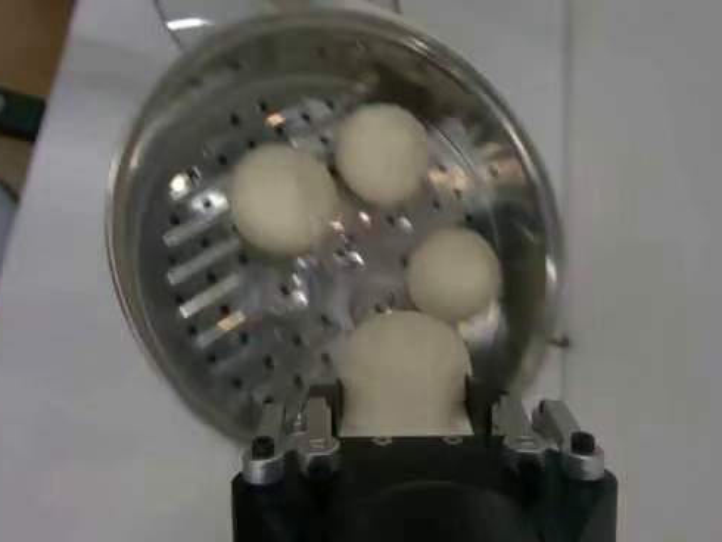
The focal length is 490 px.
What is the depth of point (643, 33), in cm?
59.0
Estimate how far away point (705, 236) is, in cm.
48.0
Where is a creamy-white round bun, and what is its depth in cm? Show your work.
Pixel: (382, 158)
Edge pixels: (382, 103), (382, 205)
Size in the image = 205 - 103 = 102 px
True size: about 7.4 cm
Depth = focal length * true size / size in the image = 490 * 7.4 / 102 = 35.5 cm
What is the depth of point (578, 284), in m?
0.625
